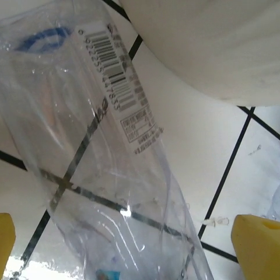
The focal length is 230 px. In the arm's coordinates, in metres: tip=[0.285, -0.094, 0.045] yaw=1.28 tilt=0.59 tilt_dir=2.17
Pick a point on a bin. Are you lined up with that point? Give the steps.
Bin: pixel (226, 41)
Where the gripper would land: (96, 201)
Gap right in the image ~ 0.041 m
Gap up in the image ~ 0.076 m
Image right, in the arm's axes = (cos(yaw), sin(yaw)) = (cos(1.28), sin(1.28)) = (0.287, 0.958)
Image up, in the arm's axes = (-sin(yaw), cos(yaw)) = (-0.958, 0.287)
Move = gap right * image right + gap up * image up = 0.041 * (0.287, 0.958) + 0.076 * (-0.958, 0.287) = (-0.061, 0.061) m
Target = tip + move = (0.285, -0.094) + (-0.061, 0.061) = (0.224, -0.033) m
Length of the move = sqrt((-0.061)**2 + 0.061**2) = 0.086 m
Lined up (within 0.02 m)? 0.086 >= 0.02, so no
